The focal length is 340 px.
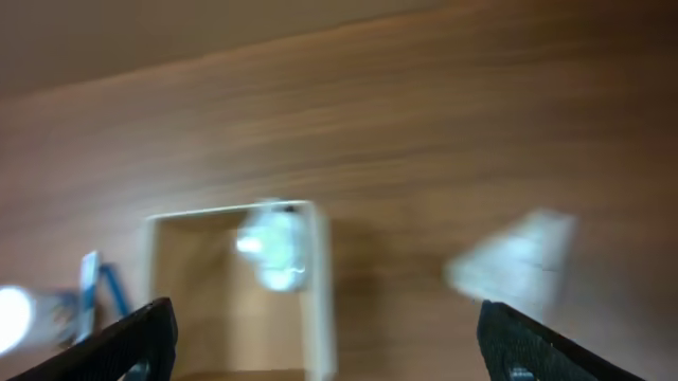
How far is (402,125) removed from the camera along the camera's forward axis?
1.570 feet

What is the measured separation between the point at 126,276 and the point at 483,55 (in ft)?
1.958

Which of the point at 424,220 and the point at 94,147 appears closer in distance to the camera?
the point at 424,220

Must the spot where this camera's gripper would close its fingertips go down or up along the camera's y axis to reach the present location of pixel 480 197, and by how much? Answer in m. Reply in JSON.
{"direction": "up", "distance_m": 0.024}

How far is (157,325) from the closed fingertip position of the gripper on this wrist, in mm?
45

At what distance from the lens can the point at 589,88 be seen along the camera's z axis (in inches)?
17.76

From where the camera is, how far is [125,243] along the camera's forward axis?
49.7cm

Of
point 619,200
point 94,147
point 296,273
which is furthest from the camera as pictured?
point 94,147

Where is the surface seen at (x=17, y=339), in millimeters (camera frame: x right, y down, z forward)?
(-372, 175, 399)

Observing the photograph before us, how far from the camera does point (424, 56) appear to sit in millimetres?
502

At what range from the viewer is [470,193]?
0.439 metres

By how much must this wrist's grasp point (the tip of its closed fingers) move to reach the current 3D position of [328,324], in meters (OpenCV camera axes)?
(-0.008, 0.131, 0.326)

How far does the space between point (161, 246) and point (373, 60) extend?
0.384m

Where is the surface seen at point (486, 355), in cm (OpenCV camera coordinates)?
(4.1, 4.5, 9.2)

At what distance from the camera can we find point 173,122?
1.776ft

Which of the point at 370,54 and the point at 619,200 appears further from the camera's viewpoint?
the point at 370,54

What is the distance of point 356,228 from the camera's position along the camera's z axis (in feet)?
1.476

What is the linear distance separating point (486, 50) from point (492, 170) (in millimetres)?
183

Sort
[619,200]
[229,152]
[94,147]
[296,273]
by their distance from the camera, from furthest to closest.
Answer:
[94,147] → [229,152] → [619,200] → [296,273]

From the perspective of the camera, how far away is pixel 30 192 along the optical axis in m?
0.548

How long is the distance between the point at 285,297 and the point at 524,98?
0.413 metres

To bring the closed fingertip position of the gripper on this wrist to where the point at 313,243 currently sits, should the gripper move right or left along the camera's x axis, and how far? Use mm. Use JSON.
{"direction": "left", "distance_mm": 24}

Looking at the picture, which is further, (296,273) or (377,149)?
(377,149)

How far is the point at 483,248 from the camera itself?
418mm

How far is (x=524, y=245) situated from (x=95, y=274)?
57.9 cm

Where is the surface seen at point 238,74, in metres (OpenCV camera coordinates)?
(-0.155, -0.183, 0.546)

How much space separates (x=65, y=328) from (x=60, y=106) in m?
0.374
